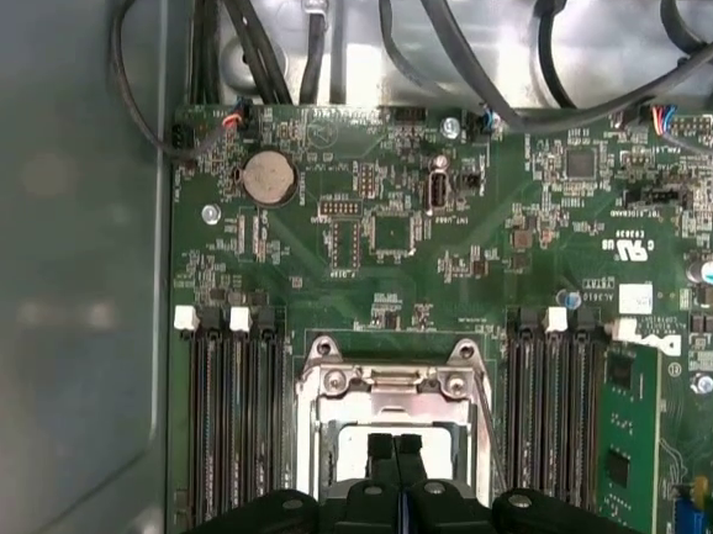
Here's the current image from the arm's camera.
From the viewpoint of this photo, the case wall at pixel 63,274 is 13.6 centimetres away.
distance from the case wall at pixel 63,274 to the surface at 116,133 is roughly 5.2 centimetres
Of the surface at 116,133 and the surface at 311,163, the one in front from the camera's view is the surface at 116,133.
Measured from the camera, the surface at 680,296 is 18.8 centimetres away.
The nearer to the camera, of the surface at 205,414 and the surface at 35,524, is the surface at 35,524.
Along the camera's viewing axis, the surface at 648,292 is 18.8 centimetres out.
Looking through the camera, the surface at 344,401 is about 18.7 centimetres away.
